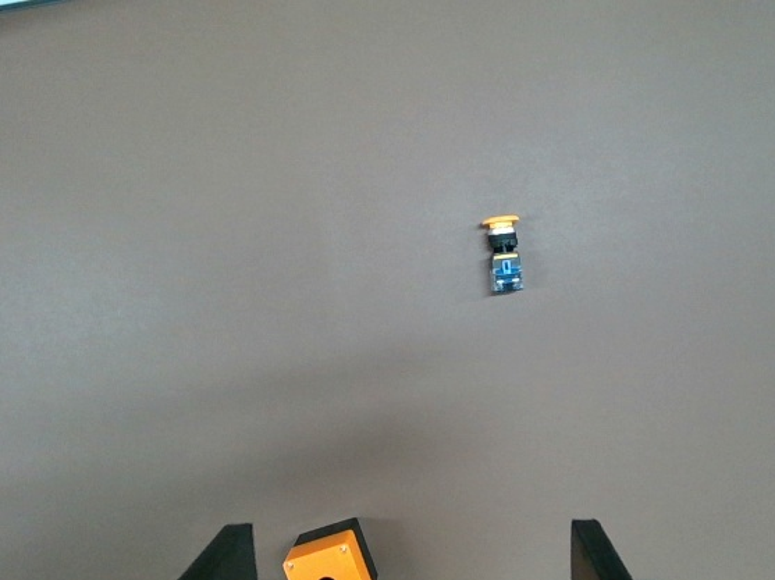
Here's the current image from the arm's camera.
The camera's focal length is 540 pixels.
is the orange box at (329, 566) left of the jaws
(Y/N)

Y

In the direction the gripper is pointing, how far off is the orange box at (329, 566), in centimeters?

36.4 cm

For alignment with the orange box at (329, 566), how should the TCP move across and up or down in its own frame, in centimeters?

10.9 cm to the left, 22.1 cm down

